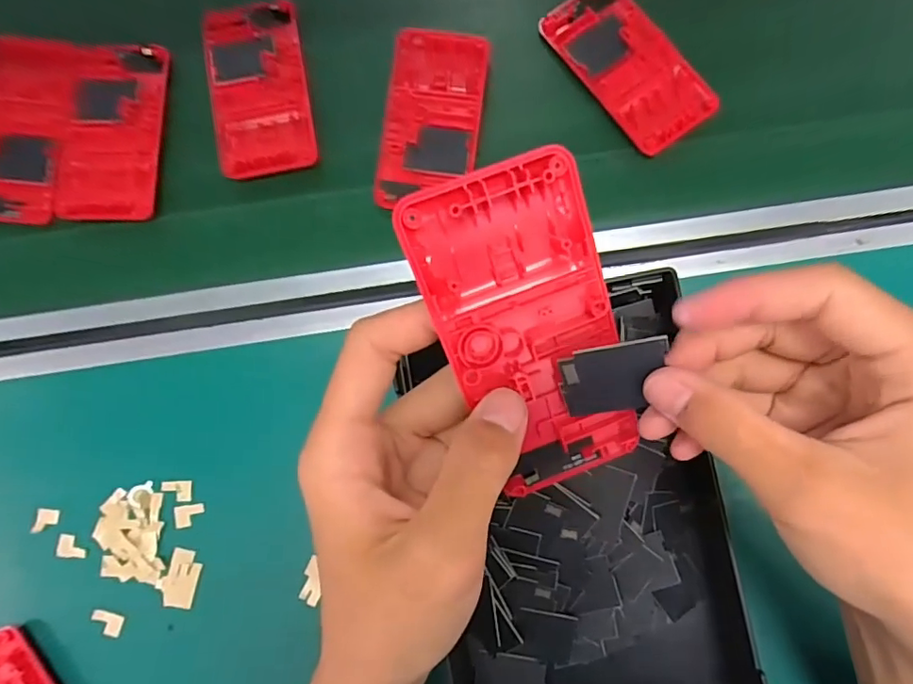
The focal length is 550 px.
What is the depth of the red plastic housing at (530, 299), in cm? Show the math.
Edge pixels: (474, 171), (587, 470)
Physical size ≈ 11.6 cm
Size in the image = √((587 - 474)² + (470 - 171)²) = 320 px
Distance = focal length · physical size / size in the image = 550 · 11.6 / 320 = 19.9 cm
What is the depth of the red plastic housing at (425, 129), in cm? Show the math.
Edge pixels: (417, 28), (391, 209)
Physical size ≈ 11.9 cm
Size in the image = √((417 - 391)² + (209 - 28)²) = 183 px
Distance = focal length · physical size / size in the image = 550 · 11.9 / 183 = 35.8 cm
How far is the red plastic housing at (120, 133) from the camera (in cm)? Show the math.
Edge pixels: (120, 45), (102, 222)
Physical size ≈ 11.6 cm
Size in the image = √((120 - 102)² + (222 - 45)²) = 178 px
Distance = focal length · physical size / size in the image = 550 · 11.6 / 178 = 35.8 cm
